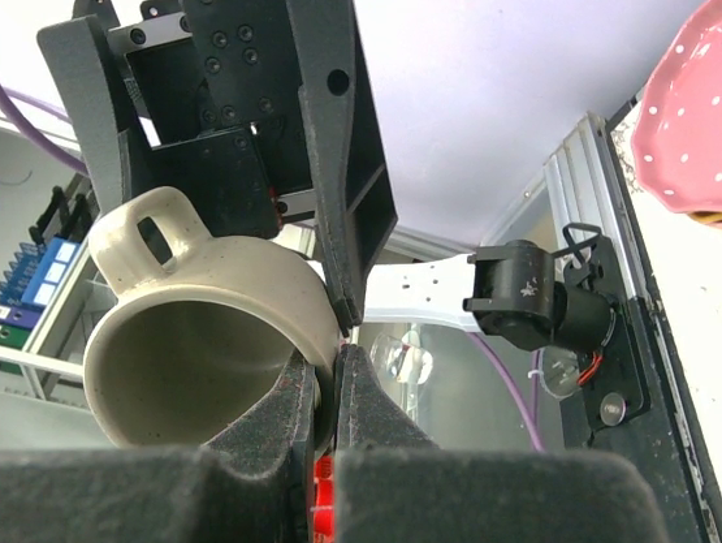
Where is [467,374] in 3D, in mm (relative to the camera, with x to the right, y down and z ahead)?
(162, 156, 768)

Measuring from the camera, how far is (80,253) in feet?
7.206

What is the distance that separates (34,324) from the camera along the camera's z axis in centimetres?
201.0

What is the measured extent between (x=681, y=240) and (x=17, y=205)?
2877 millimetres

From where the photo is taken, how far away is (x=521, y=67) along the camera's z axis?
0.615 meters

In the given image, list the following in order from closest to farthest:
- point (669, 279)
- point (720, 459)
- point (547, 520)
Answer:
point (547, 520) → point (720, 459) → point (669, 279)

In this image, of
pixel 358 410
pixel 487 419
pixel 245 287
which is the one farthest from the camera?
pixel 487 419

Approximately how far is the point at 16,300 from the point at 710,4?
2.511 m

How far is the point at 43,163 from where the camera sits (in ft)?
8.735

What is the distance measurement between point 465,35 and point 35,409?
2295 millimetres

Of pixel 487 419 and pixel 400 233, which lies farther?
pixel 400 233

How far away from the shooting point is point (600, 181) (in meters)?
0.589

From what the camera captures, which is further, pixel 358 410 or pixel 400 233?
pixel 400 233

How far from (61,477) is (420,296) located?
457 mm

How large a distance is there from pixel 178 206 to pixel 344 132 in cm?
5.8

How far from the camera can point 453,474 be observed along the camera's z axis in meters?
0.032

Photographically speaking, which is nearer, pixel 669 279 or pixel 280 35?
pixel 280 35

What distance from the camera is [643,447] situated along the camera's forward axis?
0.426 m

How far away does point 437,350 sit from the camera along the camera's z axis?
905 mm

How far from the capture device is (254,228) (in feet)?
0.726

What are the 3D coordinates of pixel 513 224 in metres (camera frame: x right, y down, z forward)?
(0.231, -0.071, 0.776)

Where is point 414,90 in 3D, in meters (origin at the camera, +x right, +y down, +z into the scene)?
(0.068, -0.230, 0.657)

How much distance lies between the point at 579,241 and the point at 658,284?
0.423ft
